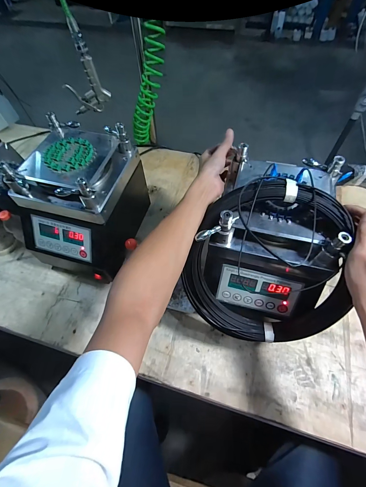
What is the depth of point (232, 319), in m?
0.402
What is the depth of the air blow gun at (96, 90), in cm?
53.7
